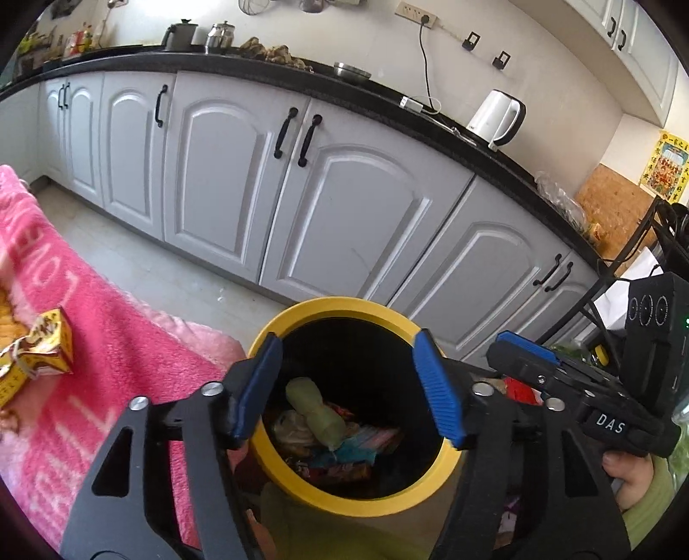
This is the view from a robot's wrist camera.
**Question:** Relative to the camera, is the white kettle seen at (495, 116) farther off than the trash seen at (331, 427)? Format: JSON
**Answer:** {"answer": true}

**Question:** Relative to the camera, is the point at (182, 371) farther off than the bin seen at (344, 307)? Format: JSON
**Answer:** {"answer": false}

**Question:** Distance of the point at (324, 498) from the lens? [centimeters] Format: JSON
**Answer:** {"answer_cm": 16.9}

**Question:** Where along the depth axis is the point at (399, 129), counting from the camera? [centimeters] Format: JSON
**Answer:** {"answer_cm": 47.9}

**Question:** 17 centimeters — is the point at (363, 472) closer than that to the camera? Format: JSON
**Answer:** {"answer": false}

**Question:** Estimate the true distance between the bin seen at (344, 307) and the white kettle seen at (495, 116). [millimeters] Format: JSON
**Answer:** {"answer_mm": 855}

